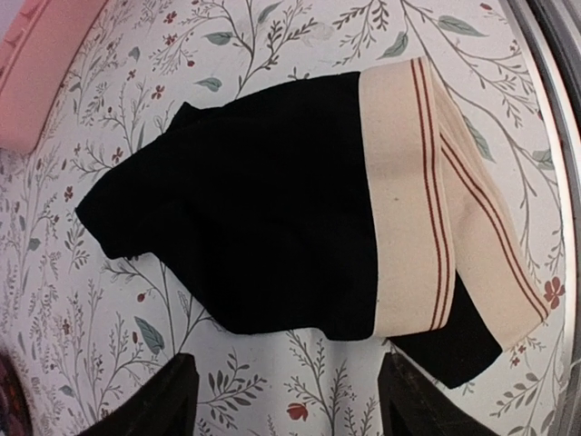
The range from the camera to pixel (x=365, y=161) is 5 inches.
Along the camera's viewing axis, pixel (x=52, y=347) is 9 inches out.
The distance from the camera to pixel (x=369, y=187) is 5 inches.
Of the pair pixel (x=358, y=331) and pixel (x=354, y=67), the one farther out is pixel (x=354, y=67).
In this image, the depth of pixel (x=364, y=322) is roughly 5 inches.
The distance of pixel (x=365, y=161) from pixel (x=52, y=347) is about 13 inches.
A string stretched from pixel (x=354, y=67) to pixel (x=358, y=331) would measure 6 inches.
From pixel (x=369, y=187) to pixel (x=180, y=133) it is 4 inches.
